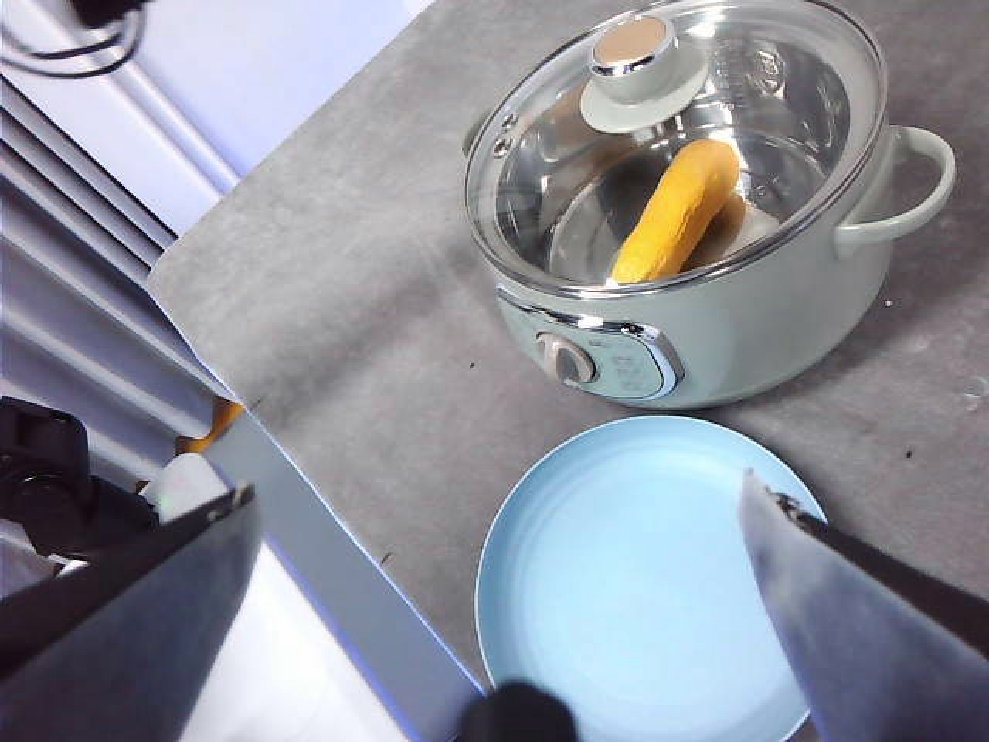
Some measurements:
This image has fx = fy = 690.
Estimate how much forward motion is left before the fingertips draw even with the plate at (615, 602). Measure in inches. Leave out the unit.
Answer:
8.1
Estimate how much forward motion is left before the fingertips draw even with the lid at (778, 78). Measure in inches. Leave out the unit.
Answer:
13.7
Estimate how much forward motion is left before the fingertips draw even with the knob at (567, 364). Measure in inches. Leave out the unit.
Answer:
10.2
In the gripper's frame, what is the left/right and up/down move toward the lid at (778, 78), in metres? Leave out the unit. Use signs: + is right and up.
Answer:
(0.167, 0.083)
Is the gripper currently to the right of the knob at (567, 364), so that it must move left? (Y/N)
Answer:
N
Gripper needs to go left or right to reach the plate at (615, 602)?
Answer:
right
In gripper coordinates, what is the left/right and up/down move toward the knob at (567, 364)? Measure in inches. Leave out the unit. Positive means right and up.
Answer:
(1.4, -2.8)
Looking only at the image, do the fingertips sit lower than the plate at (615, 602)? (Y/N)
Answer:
N
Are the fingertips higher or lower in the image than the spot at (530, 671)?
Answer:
higher
